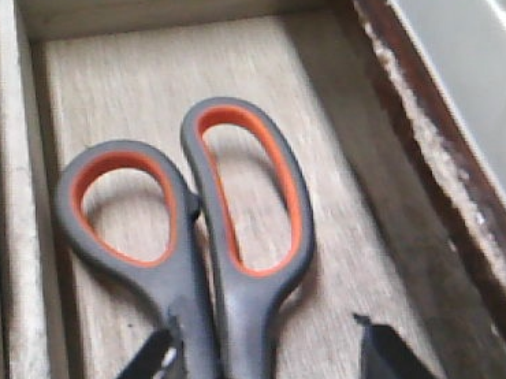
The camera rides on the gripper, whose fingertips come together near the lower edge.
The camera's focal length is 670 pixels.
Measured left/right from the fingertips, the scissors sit 1.3 cm left.
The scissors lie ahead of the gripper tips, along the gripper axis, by 6.4 cm.
